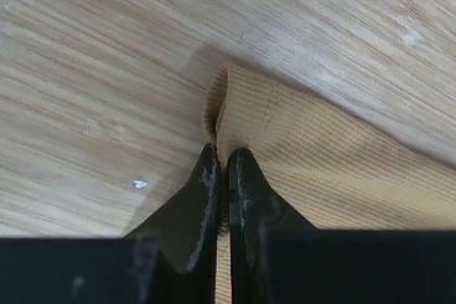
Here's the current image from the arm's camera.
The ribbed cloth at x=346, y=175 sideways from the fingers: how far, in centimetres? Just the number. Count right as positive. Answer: +4.0
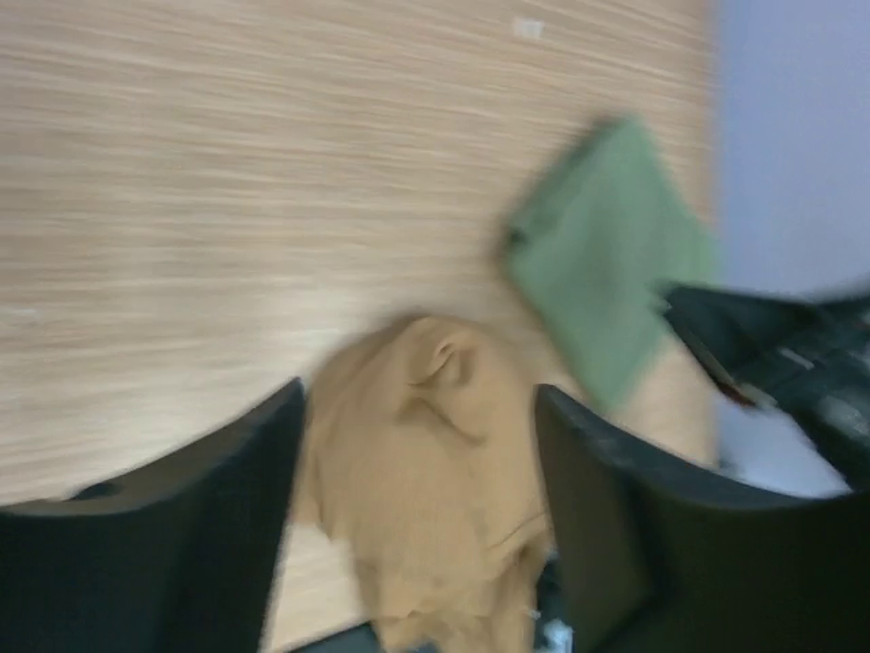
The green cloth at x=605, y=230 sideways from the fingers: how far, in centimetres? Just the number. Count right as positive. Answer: +16.6
